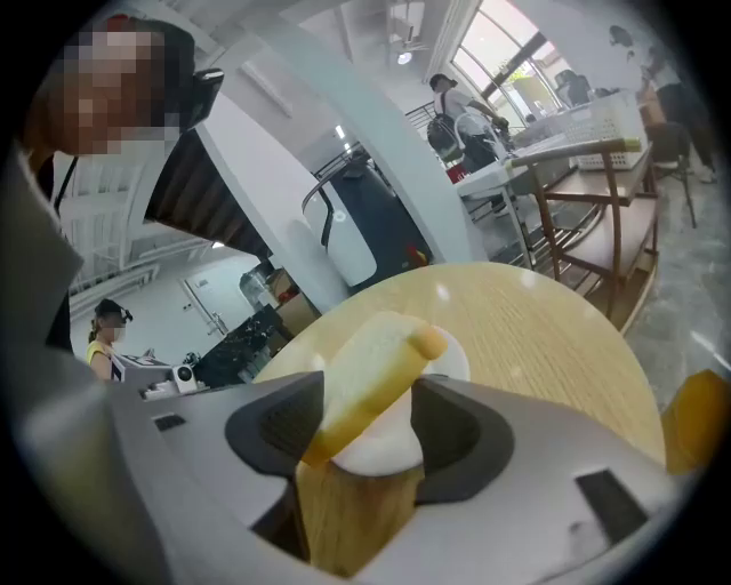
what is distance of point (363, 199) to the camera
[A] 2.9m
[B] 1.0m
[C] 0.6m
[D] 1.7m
[B] 1.0m

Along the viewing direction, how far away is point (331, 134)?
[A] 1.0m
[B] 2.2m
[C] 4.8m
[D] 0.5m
[C] 4.8m

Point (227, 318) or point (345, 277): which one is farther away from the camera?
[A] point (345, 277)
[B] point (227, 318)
[B] point (227, 318)

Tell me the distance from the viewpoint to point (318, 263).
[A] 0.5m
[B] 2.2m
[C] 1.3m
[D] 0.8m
[C] 1.3m

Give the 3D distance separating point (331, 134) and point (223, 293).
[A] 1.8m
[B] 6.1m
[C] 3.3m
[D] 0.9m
[B] 6.1m

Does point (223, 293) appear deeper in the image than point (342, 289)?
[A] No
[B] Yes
[B] Yes

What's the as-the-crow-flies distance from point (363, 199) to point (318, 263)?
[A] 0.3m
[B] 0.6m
[B] 0.6m

